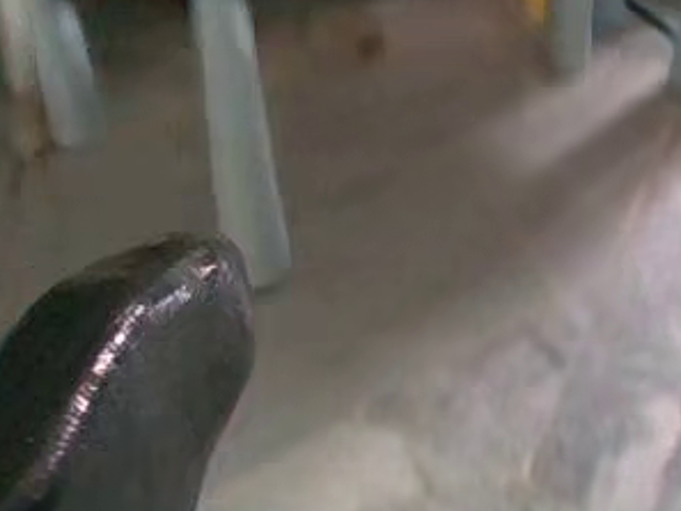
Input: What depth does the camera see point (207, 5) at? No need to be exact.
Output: Around 960 mm
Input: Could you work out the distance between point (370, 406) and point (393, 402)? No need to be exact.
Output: Around 26 mm
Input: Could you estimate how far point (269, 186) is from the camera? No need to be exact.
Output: Around 1120 mm
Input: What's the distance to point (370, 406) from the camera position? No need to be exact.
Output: Around 1066 mm
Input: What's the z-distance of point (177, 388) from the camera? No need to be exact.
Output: Around 86 mm
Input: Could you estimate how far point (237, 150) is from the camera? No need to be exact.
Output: Around 1076 mm
